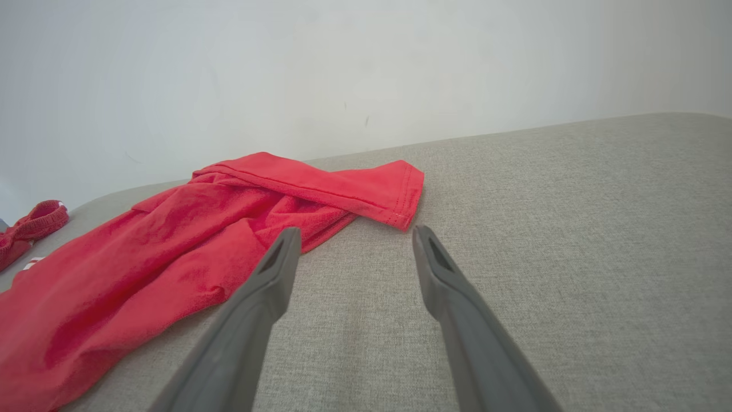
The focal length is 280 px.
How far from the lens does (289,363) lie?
16.1 cm

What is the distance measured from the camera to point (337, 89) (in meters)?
0.52

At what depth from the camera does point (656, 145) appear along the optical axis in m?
0.27

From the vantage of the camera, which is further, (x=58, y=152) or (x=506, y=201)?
(x=58, y=152)

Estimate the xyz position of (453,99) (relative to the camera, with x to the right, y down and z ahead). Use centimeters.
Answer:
(15.6, -23.4, 50.3)

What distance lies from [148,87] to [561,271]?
2.537 feet

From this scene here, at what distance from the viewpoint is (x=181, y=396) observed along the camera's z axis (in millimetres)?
53

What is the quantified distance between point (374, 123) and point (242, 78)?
27.0cm

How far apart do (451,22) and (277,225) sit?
44.1cm

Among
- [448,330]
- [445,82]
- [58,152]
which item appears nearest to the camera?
[448,330]

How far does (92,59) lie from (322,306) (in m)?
0.77

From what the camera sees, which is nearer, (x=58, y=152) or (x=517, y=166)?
(x=517, y=166)

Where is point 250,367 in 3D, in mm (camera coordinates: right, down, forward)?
(-28, 33, 66)

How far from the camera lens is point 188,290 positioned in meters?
0.19

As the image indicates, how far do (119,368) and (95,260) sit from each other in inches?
3.19

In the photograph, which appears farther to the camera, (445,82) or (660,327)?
(445,82)

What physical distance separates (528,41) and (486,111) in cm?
11.8

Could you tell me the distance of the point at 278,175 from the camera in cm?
25.8

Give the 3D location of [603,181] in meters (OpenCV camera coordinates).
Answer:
(0.200, -0.041, 0.231)

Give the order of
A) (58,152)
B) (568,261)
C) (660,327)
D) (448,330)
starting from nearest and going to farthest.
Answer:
1. (448,330)
2. (660,327)
3. (568,261)
4. (58,152)

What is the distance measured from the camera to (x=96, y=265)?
0.20m

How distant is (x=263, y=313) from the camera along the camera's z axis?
0.251 ft

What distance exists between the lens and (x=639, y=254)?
0.551ft
